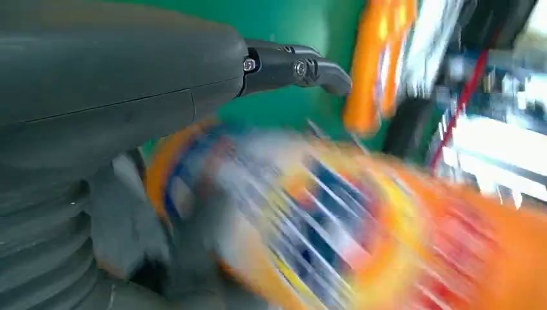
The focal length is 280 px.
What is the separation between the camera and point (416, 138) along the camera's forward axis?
1.000 m

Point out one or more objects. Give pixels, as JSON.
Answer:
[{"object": "blurred bottle", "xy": [335, 225]}]

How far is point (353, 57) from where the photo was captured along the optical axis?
1.848 feet

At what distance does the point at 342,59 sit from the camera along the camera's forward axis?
54.2 cm
